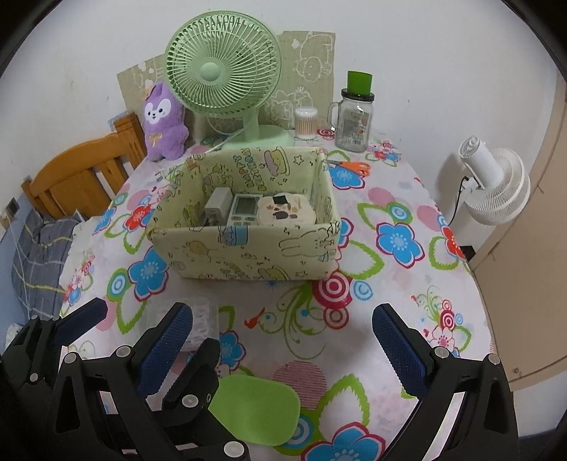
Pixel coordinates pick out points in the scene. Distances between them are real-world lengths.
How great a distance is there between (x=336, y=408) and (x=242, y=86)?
1.454 ft

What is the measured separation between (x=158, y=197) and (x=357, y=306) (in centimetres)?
40.8

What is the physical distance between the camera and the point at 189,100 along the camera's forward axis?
0.315 m

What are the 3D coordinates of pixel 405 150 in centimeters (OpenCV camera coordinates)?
(39.7, -29.8, 57.6)

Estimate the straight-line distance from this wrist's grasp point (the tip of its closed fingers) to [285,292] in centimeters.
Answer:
12.7

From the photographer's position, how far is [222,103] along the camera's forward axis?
0.310 meters

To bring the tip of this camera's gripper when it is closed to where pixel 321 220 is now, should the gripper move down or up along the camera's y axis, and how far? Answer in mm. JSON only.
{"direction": "up", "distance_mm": 62}

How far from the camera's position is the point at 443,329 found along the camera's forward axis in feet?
0.662

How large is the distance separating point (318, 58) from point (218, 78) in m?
0.293

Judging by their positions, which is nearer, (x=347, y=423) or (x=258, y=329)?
(x=347, y=423)

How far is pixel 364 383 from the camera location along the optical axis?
0.181 meters

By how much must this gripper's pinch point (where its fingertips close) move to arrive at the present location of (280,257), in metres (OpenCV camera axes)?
(-0.002, -0.022, 0.085)

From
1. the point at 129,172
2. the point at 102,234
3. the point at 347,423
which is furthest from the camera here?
the point at 129,172

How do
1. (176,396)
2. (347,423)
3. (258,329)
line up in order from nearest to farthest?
(176,396), (347,423), (258,329)

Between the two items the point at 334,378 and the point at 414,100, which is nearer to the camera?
the point at 334,378

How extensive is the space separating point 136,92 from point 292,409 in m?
0.760

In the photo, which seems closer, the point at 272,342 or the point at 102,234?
the point at 272,342

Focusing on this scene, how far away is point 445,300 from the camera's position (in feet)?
0.738

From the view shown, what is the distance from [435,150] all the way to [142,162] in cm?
92.9

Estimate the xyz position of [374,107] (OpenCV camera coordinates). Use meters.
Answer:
(0.257, -0.374, 0.481)

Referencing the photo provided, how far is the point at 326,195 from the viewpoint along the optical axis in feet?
0.713

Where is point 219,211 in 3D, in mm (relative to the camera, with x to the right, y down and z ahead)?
(-85, -43, 288)

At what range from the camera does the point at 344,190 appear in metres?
0.363

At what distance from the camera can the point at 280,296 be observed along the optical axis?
9.90 inches

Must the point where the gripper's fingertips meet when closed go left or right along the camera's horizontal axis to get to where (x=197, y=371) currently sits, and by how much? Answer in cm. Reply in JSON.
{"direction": "left", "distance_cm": 4.0}

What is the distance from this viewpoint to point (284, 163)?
0.956ft

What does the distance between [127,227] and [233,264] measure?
276 millimetres
